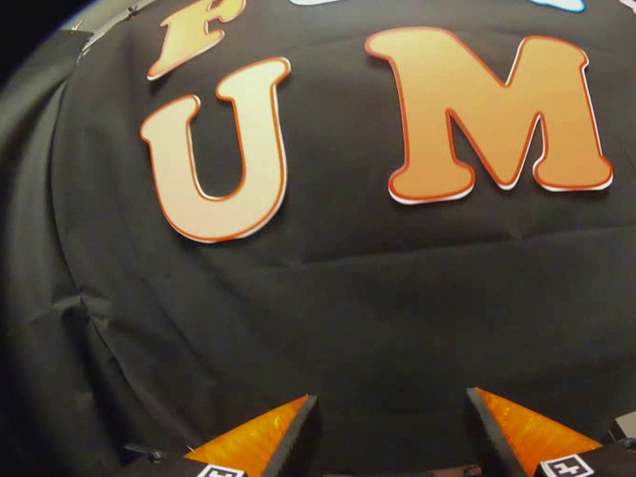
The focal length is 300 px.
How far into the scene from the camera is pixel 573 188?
341 millimetres

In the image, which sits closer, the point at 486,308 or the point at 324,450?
the point at 486,308

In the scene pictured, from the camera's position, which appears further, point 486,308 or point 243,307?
point 243,307

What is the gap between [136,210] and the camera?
56.8cm

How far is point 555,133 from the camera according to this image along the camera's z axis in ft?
1.081

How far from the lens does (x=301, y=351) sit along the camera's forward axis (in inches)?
21.11

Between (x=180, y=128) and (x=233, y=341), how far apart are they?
48.8 cm

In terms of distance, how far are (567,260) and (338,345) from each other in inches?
17.24

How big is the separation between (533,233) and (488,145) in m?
0.172

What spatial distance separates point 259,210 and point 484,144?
360 mm

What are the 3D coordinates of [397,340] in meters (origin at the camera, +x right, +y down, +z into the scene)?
(0.131, 0.198, 0.477)

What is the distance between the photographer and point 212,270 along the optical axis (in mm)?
545

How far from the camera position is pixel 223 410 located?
657 mm

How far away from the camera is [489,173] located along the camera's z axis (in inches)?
14.86

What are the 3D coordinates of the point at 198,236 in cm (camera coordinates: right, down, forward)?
(-22.3, -0.9, 52.9)

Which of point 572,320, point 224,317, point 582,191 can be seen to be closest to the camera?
point 582,191

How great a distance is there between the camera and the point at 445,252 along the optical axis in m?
0.423

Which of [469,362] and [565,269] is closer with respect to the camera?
[565,269]

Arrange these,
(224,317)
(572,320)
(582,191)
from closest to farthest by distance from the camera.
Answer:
(582,191) → (572,320) → (224,317)

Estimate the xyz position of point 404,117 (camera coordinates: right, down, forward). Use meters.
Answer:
(0.112, -0.204, 0.392)

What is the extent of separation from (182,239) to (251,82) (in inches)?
13.61

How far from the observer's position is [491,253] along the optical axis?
403 millimetres

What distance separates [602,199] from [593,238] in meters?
0.080
